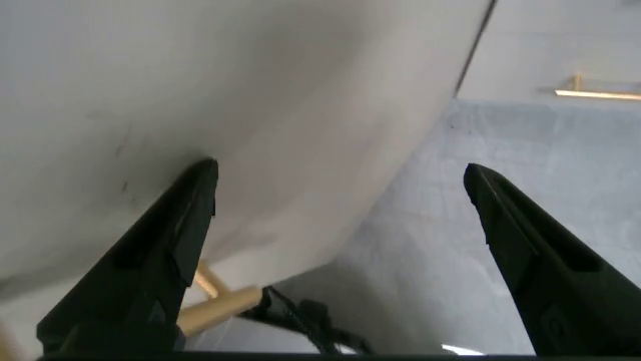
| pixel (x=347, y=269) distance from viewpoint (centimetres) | 76 |
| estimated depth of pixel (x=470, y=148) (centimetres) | 74 |
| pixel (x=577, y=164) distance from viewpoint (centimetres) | 68 |
